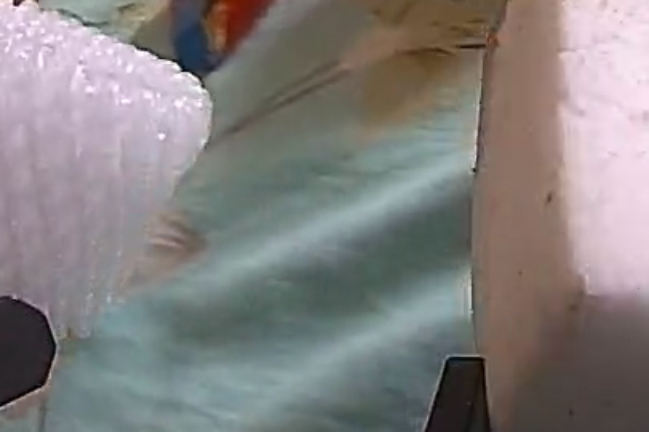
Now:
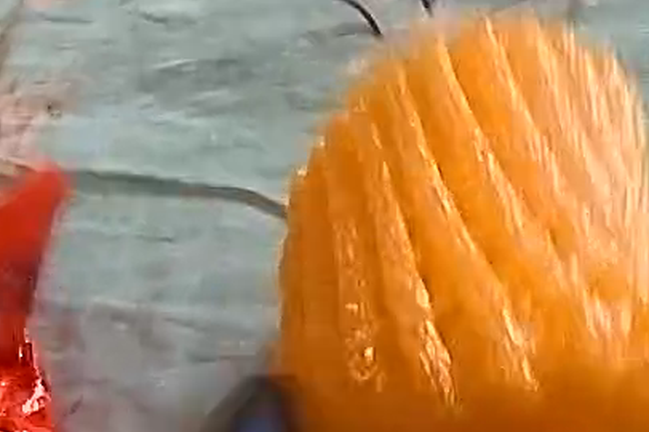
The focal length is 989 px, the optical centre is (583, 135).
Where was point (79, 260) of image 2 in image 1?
out of view
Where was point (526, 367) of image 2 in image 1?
out of view
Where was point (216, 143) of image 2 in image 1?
out of view
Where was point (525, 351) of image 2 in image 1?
out of view
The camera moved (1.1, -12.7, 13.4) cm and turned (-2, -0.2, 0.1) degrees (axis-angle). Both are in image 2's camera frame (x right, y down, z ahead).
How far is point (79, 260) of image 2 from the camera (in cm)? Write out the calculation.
Same point in image 1: out of view, so can't triangulate
Estimated depth ≈ 21.6 cm
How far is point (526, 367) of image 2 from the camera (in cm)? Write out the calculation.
Same point in image 1: out of view, so can't triangulate
Estimated depth ≈ 9.8 cm
